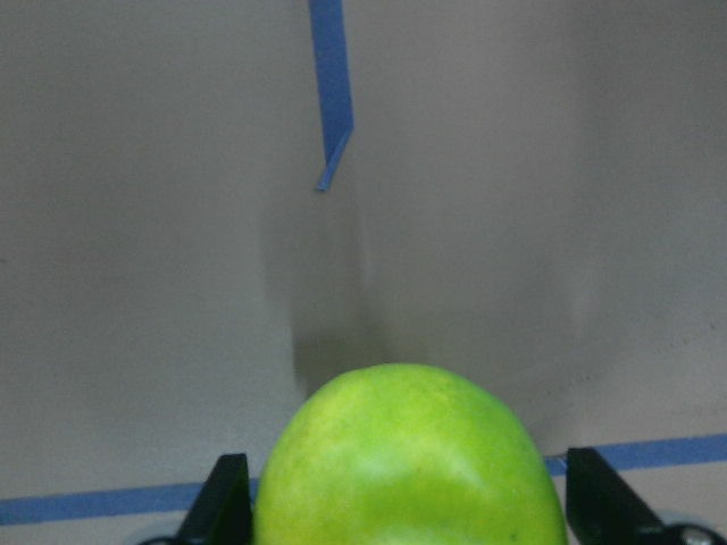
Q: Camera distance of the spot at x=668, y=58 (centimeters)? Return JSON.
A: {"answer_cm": 15.6}
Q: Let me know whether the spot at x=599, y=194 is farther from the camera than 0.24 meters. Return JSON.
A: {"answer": false}
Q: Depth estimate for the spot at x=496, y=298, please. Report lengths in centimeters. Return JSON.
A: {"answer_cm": 16.8}
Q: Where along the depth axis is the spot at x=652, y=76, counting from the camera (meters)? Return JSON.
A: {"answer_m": 0.156}
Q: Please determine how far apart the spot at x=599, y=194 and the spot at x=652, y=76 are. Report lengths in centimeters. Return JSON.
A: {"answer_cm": 3.7}
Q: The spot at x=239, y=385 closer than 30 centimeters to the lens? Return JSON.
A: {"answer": true}
